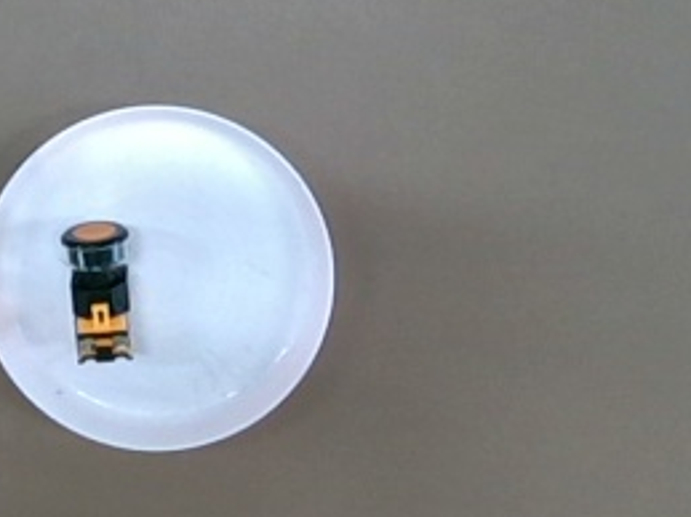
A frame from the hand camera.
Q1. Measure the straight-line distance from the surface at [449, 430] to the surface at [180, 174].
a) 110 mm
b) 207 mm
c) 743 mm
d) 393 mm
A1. b

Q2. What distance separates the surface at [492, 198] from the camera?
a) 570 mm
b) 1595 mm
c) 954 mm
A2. a

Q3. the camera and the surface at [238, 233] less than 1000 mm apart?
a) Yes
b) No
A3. a

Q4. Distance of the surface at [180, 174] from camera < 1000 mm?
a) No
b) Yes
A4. b

